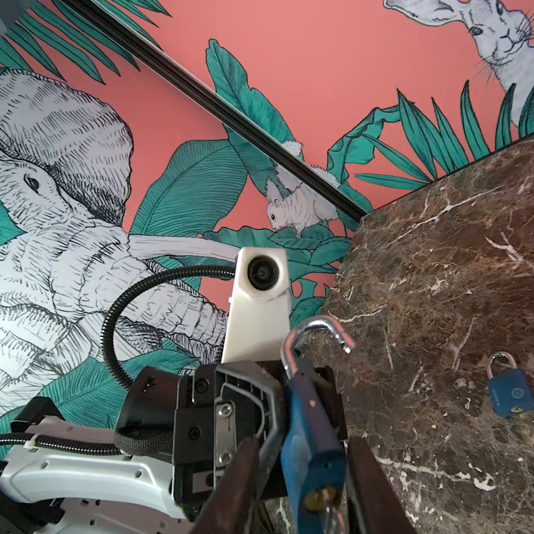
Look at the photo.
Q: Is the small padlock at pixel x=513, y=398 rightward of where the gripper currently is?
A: yes
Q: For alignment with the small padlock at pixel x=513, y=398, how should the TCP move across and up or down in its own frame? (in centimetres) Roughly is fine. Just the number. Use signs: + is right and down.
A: (21, 14)
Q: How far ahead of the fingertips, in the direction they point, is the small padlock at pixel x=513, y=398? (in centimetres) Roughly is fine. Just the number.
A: 15
